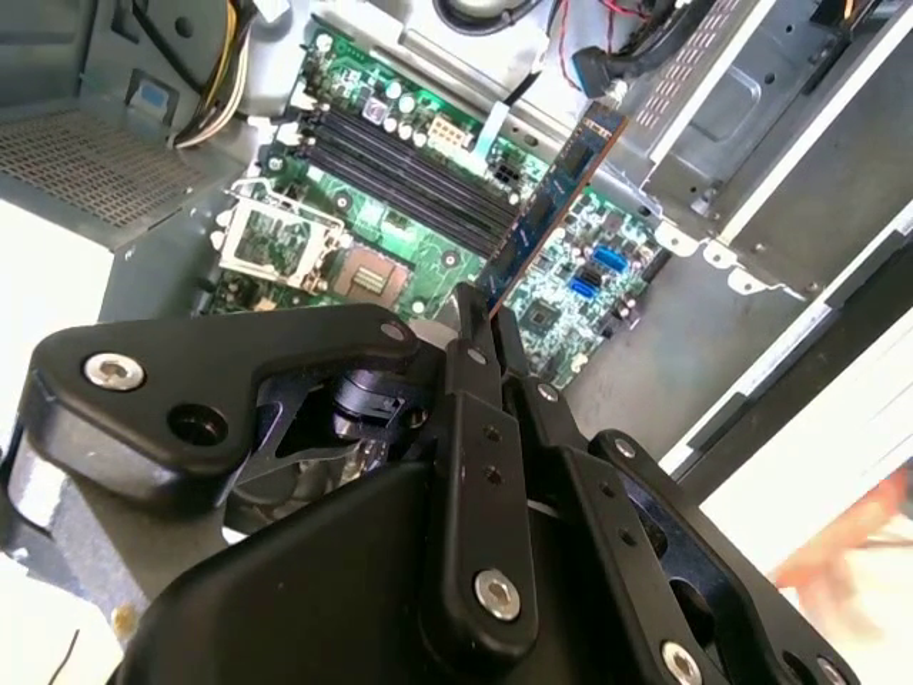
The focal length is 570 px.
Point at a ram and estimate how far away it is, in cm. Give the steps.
Position in the image: (558, 193)
Edge pixels: (489, 296), (611, 109)
Apparent size = √((611 - 489)² + (296 - 109)²) = 223 px
Real size ≈ 5.6 cm
Distance = focal length × real size / apparent size = 570 × 5.6 / 223 = 14.3 cm
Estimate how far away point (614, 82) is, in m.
0.257
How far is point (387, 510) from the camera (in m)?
0.076
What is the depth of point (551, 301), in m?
0.372
